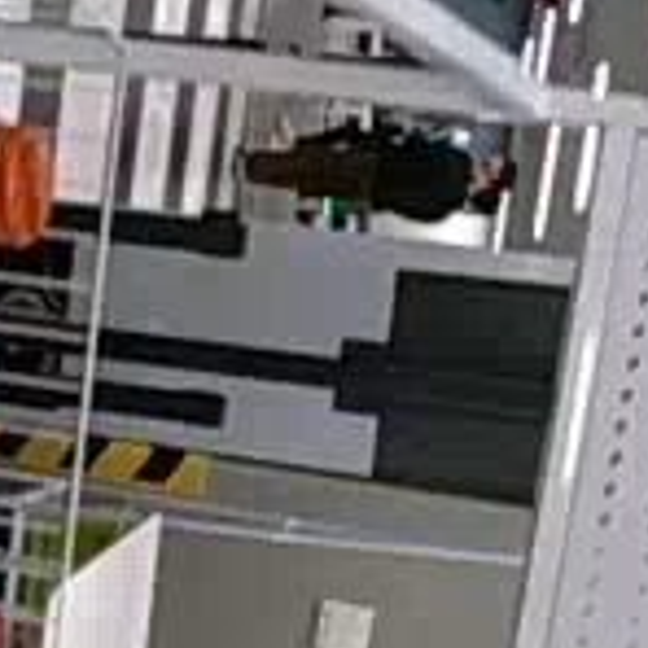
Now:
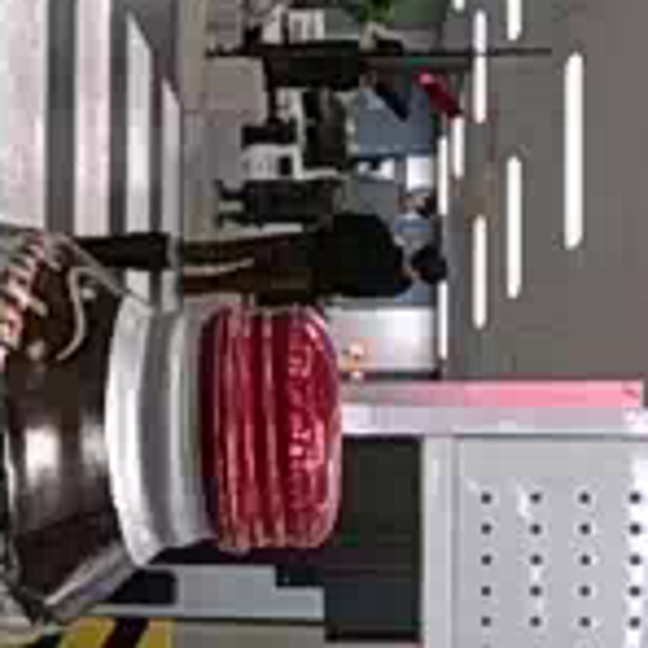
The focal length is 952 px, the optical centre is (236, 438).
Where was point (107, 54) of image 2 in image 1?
out of view
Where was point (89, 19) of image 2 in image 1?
out of view
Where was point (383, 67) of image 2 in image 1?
out of view
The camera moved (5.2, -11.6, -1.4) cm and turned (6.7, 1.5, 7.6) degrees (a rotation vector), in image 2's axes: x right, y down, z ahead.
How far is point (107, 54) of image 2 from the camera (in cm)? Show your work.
In image 1: out of view, so can't triangulate
Depth ≈ 462.6 cm
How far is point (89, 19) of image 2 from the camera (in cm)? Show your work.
In image 1: out of view, so can't triangulate
Depth ≈ 429.3 cm
